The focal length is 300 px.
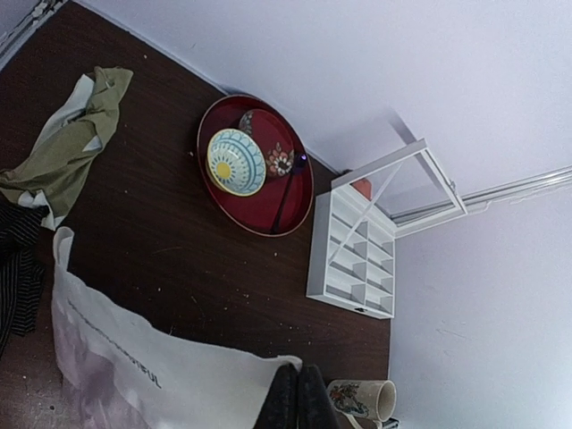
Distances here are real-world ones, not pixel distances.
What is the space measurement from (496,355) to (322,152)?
78.3 cm

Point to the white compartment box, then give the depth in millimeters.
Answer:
(350, 259), 763 millimeters

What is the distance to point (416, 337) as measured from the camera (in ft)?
2.90

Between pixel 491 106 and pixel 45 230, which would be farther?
pixel 491 106

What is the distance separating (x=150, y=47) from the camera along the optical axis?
18.50 inches

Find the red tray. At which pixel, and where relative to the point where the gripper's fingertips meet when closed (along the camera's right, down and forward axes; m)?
[260, 210], offset (-0.068, -0.077, 0.499)

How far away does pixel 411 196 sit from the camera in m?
0.93

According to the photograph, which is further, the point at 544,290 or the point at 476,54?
the point at 544,290

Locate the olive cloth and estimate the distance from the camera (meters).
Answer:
[76, 144], 0.325 meters

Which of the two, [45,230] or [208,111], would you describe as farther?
[208,111]

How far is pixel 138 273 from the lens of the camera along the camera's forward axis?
38.9 centimetres

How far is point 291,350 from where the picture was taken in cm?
56.7

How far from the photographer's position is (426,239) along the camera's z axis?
0.97 meters

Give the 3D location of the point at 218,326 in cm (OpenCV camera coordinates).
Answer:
(-12.5, 17.0, 46.5)

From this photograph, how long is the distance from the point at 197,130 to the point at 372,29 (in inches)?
14.68

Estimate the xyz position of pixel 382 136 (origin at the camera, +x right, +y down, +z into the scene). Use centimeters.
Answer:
(22.2, -21.7, 71.0)

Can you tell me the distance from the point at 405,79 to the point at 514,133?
13.83 inches

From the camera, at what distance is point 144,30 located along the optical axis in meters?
0.46

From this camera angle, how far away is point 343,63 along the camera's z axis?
0.54m

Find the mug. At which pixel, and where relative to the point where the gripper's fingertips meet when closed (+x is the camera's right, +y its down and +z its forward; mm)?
(362,399), offset (138, 308, 441)

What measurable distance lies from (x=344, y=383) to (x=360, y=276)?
10.79 inches
